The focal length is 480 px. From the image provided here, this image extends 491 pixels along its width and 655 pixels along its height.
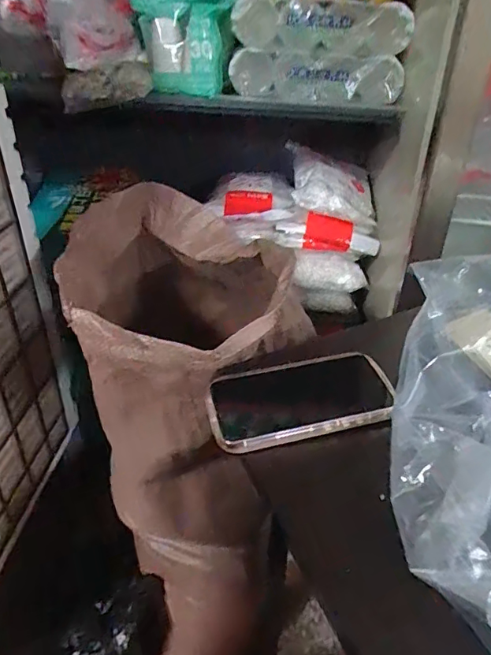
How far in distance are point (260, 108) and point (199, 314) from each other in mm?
373

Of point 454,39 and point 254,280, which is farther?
point 254,280

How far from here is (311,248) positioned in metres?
0.933

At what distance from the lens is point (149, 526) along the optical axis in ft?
2.504

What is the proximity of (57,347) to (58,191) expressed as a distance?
339 mm

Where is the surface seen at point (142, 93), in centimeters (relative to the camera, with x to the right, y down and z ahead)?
(-16.3, -37.1, 74.4)

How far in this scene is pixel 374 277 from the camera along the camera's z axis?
950 millimetres

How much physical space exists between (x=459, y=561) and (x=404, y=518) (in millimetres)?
40

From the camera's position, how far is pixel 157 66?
0.741 metres

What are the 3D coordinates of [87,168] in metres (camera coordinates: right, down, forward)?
(-0.334, -0.339, 1.016)

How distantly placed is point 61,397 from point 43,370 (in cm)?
8.8

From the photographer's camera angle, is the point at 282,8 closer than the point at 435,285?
No

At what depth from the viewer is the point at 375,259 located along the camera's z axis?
0.925 metres

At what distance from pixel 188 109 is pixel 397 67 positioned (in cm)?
34.5

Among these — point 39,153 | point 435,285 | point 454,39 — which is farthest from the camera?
point 39,153

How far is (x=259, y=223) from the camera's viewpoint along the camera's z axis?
0.879 m

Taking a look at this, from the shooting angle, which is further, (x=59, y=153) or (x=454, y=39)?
(x=59, y=153)

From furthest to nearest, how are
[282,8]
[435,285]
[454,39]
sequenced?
[282,8]
[454,39]
[435,285]

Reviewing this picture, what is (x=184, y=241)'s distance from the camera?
71.3cm

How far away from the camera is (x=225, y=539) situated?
0.701 m

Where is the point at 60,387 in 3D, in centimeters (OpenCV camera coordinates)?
(-31.8, 10.1, 85.4)

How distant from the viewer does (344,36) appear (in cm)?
72.1

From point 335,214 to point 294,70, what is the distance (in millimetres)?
260
